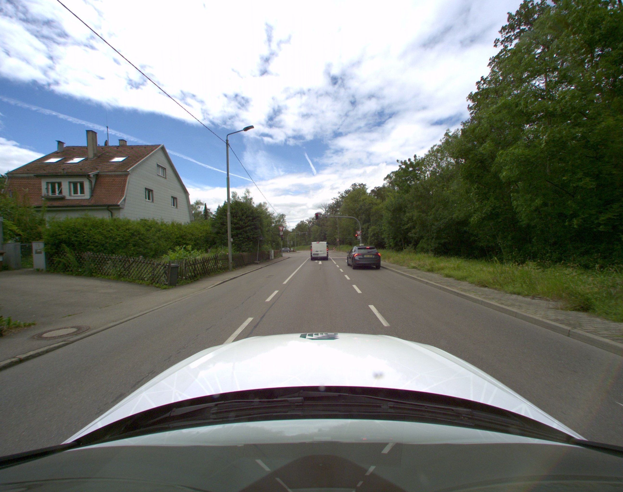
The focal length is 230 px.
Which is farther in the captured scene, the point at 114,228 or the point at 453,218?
the point at 453,218

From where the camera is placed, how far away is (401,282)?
946 centimetres

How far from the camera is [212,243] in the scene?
819 inches

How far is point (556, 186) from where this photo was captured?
11.5 meters

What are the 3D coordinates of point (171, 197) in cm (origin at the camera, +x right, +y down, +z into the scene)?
(-1619, -519, 2610)

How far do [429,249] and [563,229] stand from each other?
11.4 m

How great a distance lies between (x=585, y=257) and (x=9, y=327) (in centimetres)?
1793

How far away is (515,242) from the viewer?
13951 millimetres

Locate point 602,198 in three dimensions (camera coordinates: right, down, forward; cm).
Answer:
(1123, -180, 913)

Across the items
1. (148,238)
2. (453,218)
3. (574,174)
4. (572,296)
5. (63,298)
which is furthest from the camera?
(453,218)

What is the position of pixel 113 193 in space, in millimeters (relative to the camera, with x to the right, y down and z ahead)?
(-16589, -4174, 19134)

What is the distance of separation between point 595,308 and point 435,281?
452 cm

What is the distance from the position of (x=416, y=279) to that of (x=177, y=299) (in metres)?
9.05

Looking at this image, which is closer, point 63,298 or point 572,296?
point 572,296

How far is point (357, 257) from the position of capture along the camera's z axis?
14.0m

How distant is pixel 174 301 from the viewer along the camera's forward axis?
291 inches

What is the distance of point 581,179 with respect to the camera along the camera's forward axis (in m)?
10.0

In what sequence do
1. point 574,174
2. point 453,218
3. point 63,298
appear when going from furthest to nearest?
point 453,218 > point 574,174 > point 63,298

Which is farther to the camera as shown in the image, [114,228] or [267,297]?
[114,228]

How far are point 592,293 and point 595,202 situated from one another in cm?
756

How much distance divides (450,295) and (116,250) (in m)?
14.7

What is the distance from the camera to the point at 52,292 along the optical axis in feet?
25.2

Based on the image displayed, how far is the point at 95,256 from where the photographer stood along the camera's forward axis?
10.5 m
